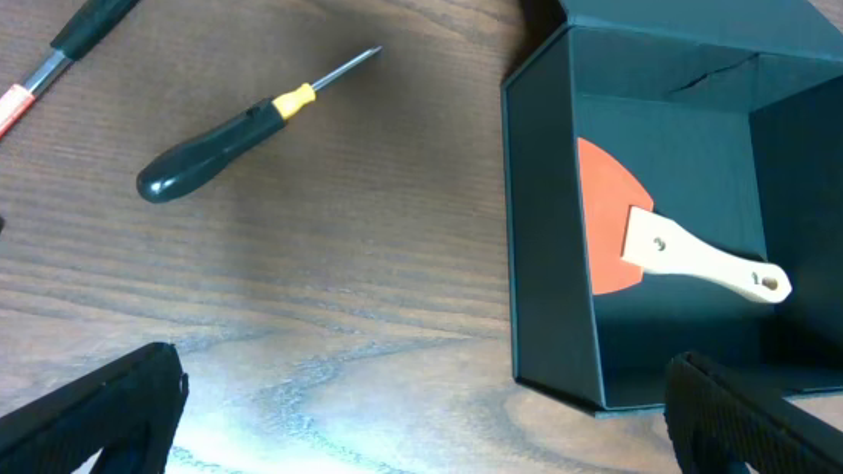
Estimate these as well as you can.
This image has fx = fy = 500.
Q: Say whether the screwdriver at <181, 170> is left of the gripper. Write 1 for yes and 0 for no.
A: 1
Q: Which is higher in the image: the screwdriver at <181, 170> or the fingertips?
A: the screwdriver at <181, 170>
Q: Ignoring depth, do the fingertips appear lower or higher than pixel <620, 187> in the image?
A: lower
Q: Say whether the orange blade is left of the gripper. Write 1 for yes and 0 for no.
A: 0
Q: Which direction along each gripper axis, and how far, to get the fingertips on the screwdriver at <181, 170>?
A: left: 11.9 cm, down: 2.1 cm, forward: 15.1 cm
